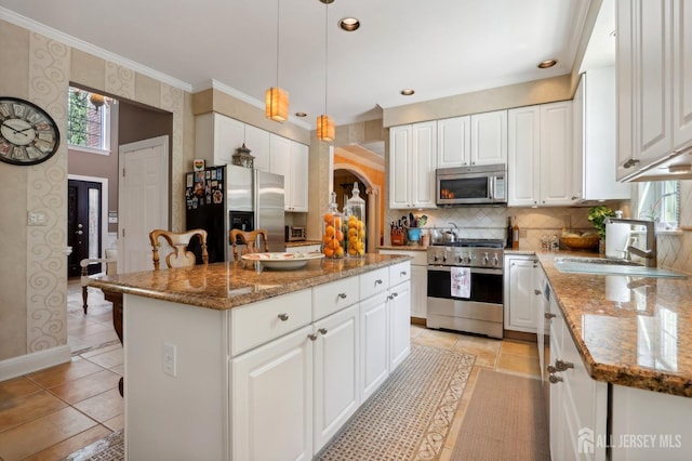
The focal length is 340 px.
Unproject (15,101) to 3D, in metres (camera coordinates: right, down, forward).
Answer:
(-2.58, -1.01, 2.67)

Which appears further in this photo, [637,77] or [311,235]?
[311,235]

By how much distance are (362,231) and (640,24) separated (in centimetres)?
169

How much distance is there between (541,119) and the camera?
3.61 meters

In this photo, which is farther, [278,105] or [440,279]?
[440,279]

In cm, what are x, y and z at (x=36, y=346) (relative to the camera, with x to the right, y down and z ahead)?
(-251, 94, 277)

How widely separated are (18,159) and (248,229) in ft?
6.32

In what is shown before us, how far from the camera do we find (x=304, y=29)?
9.29ft

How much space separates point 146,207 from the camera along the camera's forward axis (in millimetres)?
4000

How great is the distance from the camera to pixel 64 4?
99.9 inches

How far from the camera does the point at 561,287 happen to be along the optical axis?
139 cm

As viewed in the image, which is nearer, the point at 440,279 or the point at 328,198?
the point at 440,279

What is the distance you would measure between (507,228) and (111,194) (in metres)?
8.12

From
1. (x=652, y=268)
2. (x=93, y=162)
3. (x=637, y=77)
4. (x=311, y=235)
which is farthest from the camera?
(x=93, y=162)

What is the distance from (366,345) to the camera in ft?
6.73

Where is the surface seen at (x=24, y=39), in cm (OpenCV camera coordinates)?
(-254, -151, 271)

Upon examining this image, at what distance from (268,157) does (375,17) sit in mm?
2426

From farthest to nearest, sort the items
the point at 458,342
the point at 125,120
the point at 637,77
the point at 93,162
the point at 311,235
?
1. the point at 93,162
2. the point at 311,235
3. the point at 125,120
4. the point at 458,342
5. the point at 637,77

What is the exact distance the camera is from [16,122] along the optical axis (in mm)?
2689

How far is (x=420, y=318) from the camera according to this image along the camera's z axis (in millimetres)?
3939

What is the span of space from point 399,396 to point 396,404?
104 millimetres

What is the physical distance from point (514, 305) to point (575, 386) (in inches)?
110

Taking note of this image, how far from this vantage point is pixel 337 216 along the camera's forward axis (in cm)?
224
